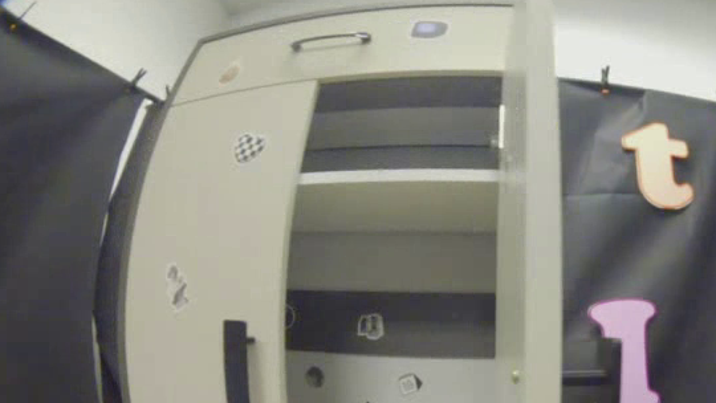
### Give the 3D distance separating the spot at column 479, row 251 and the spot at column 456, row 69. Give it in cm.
35.0 centimetres.

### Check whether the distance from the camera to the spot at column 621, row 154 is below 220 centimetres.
Yes.

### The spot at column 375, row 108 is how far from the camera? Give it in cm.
62.3 centimetres.

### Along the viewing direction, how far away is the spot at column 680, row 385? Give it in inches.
26.5 inches.

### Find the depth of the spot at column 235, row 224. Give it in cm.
50.0 centimetres.

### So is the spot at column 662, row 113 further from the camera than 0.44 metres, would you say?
Yes.

